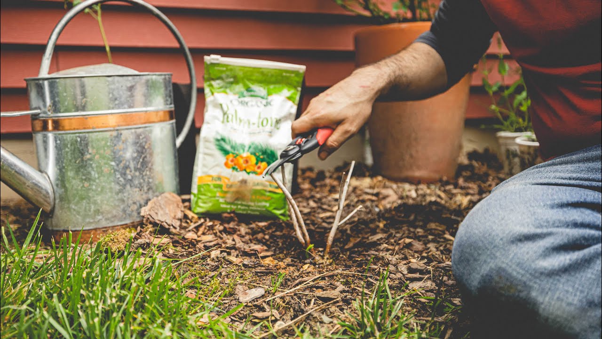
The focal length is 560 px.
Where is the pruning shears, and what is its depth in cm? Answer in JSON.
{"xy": [301, 147], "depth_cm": 85.2}
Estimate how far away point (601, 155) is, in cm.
73.1
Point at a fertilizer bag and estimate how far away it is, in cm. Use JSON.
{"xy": [245, 135], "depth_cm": 110.4}
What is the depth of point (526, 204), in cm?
72.2
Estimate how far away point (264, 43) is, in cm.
145.1
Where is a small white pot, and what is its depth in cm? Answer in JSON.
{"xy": [510, 150], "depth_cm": 145.4}
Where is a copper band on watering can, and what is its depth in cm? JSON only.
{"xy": [100, 121], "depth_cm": 98.2}
